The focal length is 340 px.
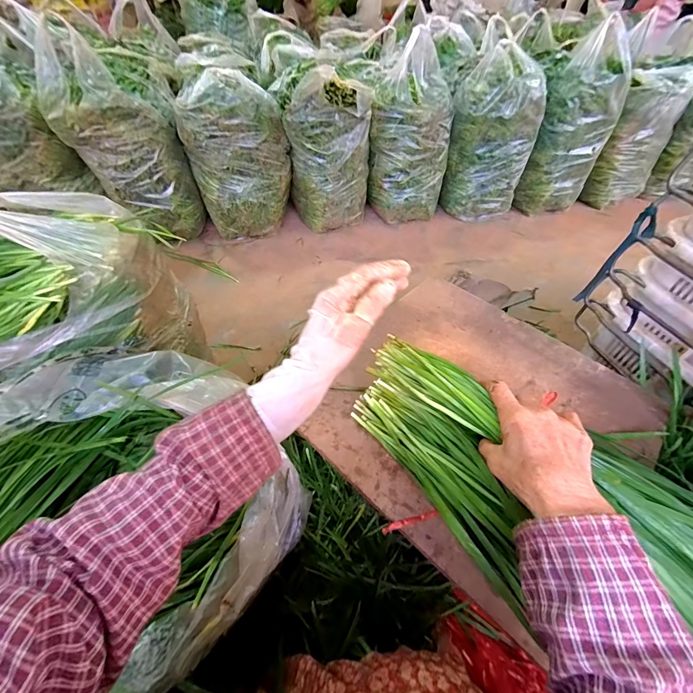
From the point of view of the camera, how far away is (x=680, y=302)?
0.562m

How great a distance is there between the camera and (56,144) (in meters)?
1.038

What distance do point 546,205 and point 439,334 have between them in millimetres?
1337

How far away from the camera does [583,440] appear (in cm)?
29.6

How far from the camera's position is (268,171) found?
4.014 feet

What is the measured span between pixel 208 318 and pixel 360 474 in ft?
2.601

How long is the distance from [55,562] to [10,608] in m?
0.033

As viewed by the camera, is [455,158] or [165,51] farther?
[165,51]

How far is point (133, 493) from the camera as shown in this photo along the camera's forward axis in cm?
25.8

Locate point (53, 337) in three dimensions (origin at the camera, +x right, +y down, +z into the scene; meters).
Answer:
(-0.412, -0.013, 0.476)

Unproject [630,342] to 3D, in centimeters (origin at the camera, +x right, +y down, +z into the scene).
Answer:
(53.4, -0.8, 63.8)

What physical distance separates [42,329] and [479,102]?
1.436 m

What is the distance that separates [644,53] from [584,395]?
6.649 feet

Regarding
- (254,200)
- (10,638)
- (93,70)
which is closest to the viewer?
(10,638)

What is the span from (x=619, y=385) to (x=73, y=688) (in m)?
0.687

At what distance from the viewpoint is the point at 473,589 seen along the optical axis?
349mm

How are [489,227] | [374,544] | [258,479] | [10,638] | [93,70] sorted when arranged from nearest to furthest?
[10,638], [258,479], [374,544], [93,70], [489,227]

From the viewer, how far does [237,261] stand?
128.3 cm

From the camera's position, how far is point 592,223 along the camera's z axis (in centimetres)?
151.4

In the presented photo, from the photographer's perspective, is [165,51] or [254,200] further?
[165,51]

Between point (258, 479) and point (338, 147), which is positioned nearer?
point (258, 479)

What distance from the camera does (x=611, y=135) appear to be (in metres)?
1.397

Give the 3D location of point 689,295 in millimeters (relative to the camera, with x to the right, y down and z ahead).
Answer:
(563, -83, 558)
